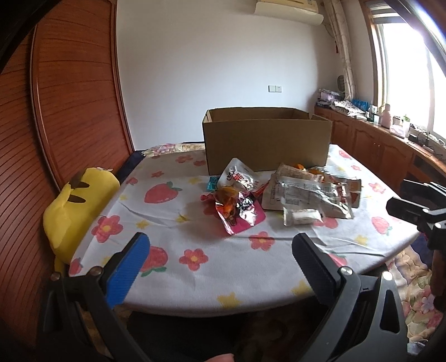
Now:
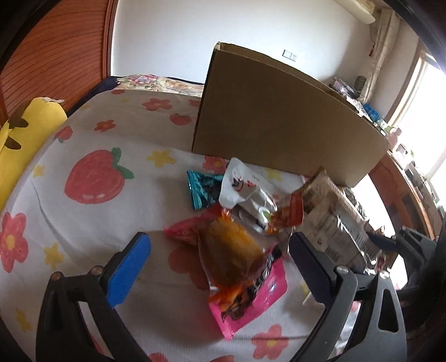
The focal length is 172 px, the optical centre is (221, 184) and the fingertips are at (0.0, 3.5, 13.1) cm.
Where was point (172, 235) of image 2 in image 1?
[203, 200]
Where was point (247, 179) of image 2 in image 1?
[238, 171]
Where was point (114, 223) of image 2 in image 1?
[176, 205]
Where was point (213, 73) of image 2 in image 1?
[206, 135]
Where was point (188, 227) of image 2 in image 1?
[209, 195]
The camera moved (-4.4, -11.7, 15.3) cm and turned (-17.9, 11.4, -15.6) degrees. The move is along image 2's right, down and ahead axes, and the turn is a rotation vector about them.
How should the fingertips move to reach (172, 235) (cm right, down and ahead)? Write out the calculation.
Same point in image 1: (203, 200)
Lens distortion: small
With the camera's turn undone = (203, 200) rotated by (17.9, -11.4, 15.6) degrees = (170, 135)
Parallax in y = 135 - 235 = -100 px
Pixels from centre = 135 - 184 = -49 px
Depth = (focal length * move down - pixels from centre * move ahead) / parallax = (172 * (-11.7) - (-49) * 15.3) / (-100) = (-2012.4 - (-749.7)) / (-100) = -1262.7 / (-100) = 12.6 cm
Right of the camera ~ -3.8 cm
Down from the camera ~ 4.0 cm
Offset = (right, down, depth) - fingertips = (-3.8, 4.0, 12.6) - (0.0, 3.5, 13.1) = (-3.8, 0.5, -0.5) cm
Between the fingers? maybe
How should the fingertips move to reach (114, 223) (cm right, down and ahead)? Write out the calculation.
Same point in image 1: (176, 205)
Lens distortion: large, but it has little effect on this depth
With the camera's turn undone = (176, 205) rotated by (17.9, -11.4, 15.6) degrees = (139, 131)
Parallax in y = 131 - 223 = -92 px
Pixels from centre = 131 - 184 = -53 px
Depth = (focal length * move down - pixels from centre * move ahead) / parallax = (172 * (-11.7) - (-53) * 15.3) / (-92) = (-2012.4 - (-810.9)) / (-92) = -1201.5 / (-92) = 13.1 cm
Right of the camera ~ -9.7 cm
Down from the camera ~ 3.5 cm
Offset = (right, down, depth) - fingertips = (-9.7, 3.5, 13.1) - (0.0, 3.5, 13.1) = (-9.7, 0.0, 0.0) cm
Between the fingers? no
